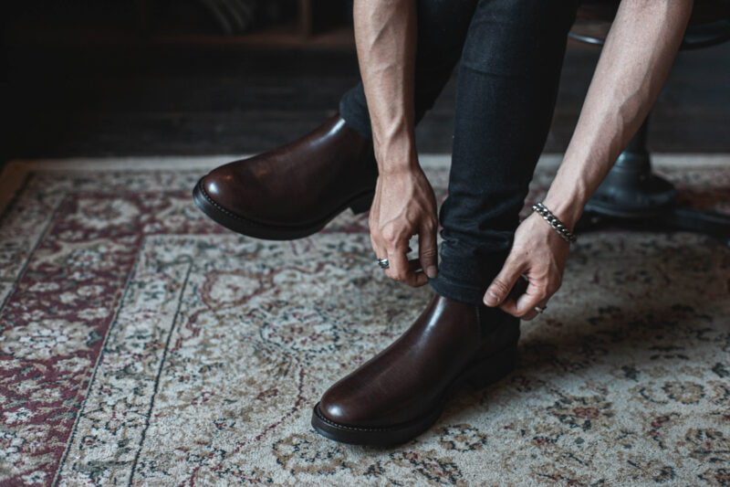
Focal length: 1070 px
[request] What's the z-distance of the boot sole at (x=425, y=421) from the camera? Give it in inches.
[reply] about 47.9 in
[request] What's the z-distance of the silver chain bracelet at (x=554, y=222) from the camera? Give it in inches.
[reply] about 46.4 in
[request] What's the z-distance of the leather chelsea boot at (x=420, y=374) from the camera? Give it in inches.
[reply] about 47.8 in
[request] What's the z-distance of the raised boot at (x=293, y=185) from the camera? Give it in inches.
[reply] about 52.9 in
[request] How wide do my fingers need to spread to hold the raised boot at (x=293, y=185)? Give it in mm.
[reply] about 115 mm
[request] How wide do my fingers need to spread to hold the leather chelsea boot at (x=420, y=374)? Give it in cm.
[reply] about 9.5 cm
